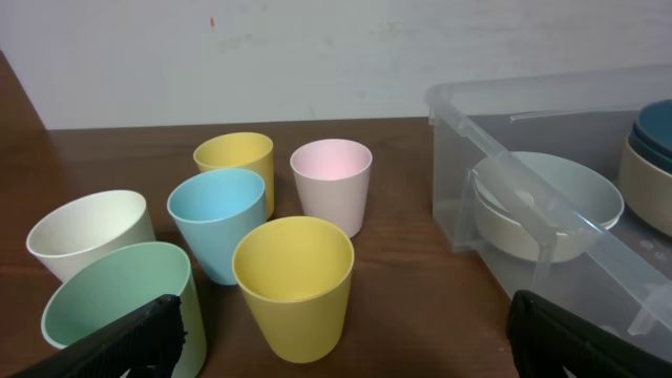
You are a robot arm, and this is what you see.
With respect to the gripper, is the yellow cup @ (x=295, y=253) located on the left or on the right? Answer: The yellow cup @ (x=295, y=253) is positioned to the gripper's left.
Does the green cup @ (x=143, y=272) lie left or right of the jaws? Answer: To grasp the green cup @ (x=143, y=272), the jaws have to slide left.
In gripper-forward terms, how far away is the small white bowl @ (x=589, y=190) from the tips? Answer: Counting only the direction the gripper points, the small white bowl @ (x=589, y=190) is ahead of the jaw tips by 0.199m.
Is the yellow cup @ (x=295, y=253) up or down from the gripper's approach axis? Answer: In the gripper frame, the vertical direction toward the yellow cup @ (x=295, y=253) is down.
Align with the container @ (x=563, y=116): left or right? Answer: From the hand's current position, the container @ (x=563, y=116) is to the right.
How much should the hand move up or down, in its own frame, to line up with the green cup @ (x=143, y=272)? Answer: The gripper's vertical error to the green cup @ (x=143, y=272), expressed in its own frame, is 0.081m down.
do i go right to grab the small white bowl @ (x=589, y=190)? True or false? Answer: True.
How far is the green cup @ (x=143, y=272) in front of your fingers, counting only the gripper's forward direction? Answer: The along-axis distance from the fingertips to the green cup @ (x=143, y=272) works out to 0.113m.
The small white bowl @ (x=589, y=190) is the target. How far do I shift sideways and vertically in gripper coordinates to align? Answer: The alignment correction needed for the small white bowl @ (x=589, y=190) in the end effector's frame is 0.223m right and 0.060m down.
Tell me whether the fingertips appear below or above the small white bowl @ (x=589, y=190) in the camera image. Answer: In the camera image, the fingertips are below the small white bowl @ (x=589, y=190).
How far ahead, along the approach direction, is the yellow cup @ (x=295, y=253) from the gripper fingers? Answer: Moving straight along its axis, the tool tip reaches the level of the yellow cup @ (x=295, y=253) after 0.135m.
